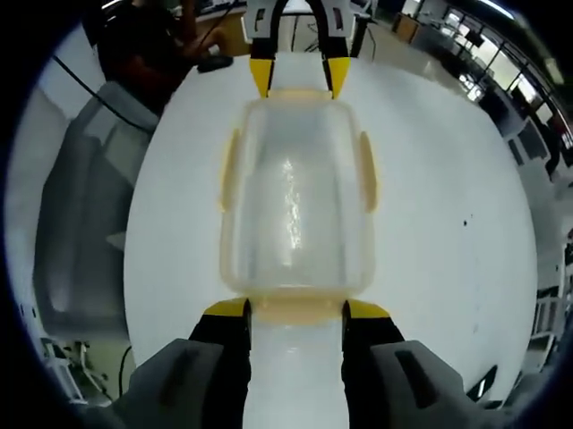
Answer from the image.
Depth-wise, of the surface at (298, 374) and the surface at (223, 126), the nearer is the surface at (298, 374).
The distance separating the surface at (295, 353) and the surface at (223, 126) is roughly 35.0 cm.
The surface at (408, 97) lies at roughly 33.4 cm from the camera.
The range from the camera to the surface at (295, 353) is 18.4 cm.
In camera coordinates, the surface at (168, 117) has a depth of 29.0 cm.
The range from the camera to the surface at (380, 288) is 21.0 cm.
